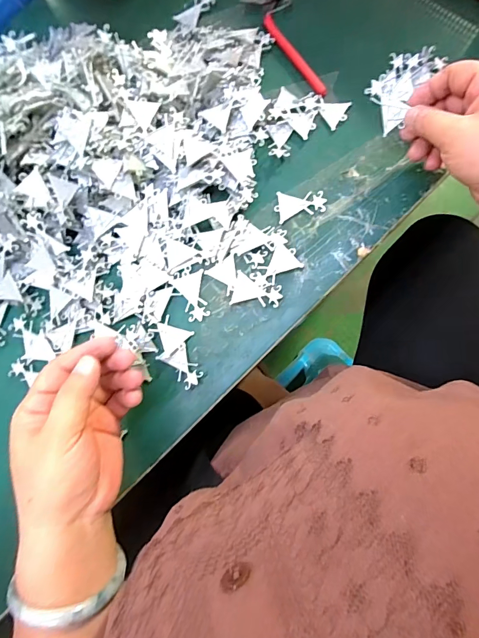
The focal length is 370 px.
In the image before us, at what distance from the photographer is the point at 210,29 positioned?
0.365 m

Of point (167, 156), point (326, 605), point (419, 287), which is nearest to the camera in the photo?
point (326, 605)

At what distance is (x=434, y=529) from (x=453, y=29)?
0.421 metres

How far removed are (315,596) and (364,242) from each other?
254 millimetres

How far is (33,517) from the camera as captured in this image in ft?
0.764

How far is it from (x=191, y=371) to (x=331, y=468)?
168 mm

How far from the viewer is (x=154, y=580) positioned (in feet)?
0.645

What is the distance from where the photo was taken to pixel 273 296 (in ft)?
1.047

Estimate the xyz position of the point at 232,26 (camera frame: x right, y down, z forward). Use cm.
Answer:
(-0.7, -29.8, 36.2)

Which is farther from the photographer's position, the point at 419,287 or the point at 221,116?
the point at 419,287

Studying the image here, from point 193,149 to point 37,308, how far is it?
0.208m

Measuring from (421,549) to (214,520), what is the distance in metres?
0.109

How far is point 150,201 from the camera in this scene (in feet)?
1.079

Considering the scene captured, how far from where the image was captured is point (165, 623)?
0.173 m

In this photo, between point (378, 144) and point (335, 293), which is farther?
point (335, 293)

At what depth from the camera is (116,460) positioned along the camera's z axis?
0.923 ft

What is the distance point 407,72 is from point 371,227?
0.144 m

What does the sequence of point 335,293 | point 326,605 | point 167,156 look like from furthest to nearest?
point 335,293, point 167,156, point 326,605

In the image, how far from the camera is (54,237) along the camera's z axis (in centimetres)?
35.0

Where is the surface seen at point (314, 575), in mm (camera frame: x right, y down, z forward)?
(31, 104, 159)

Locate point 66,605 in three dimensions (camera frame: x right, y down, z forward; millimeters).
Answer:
(-105, 173, 246)

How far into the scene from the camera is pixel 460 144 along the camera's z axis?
0.794ft

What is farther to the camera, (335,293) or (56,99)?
(335,293)
